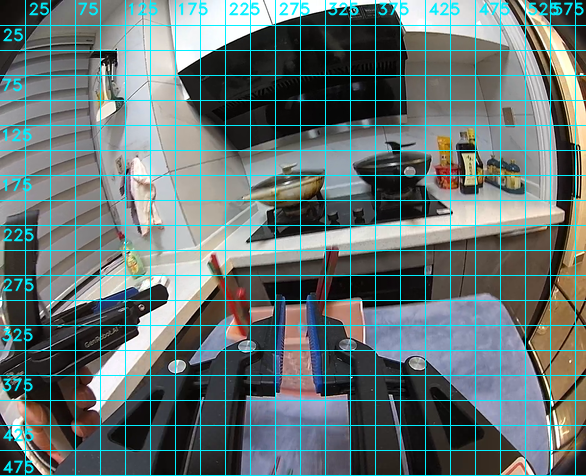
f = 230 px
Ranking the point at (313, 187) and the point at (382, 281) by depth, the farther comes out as the point at (313, 187).
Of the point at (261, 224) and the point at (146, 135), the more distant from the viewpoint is the point at (261, 224).
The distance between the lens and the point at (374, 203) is 85.6 centimeters.
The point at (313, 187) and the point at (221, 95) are 55.5 centimeters apart.
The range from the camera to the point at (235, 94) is 75.4 centimeters.
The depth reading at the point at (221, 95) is 75.4 centimeters.
